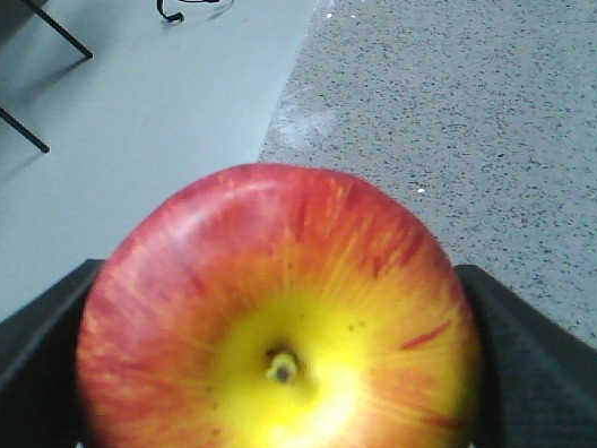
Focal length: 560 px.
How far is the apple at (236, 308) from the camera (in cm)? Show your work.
Physical size ≈ 6.5 cm
Edges: (85, 308), (469, 308)
Apparent size = 469 − 85 = 384 px
Depth = focal length × physical size / apparent size = 560 × 6.5 / 384 = 9.5 cm
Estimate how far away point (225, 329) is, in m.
0.088
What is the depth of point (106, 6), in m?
1.850
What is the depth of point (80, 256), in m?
1.388
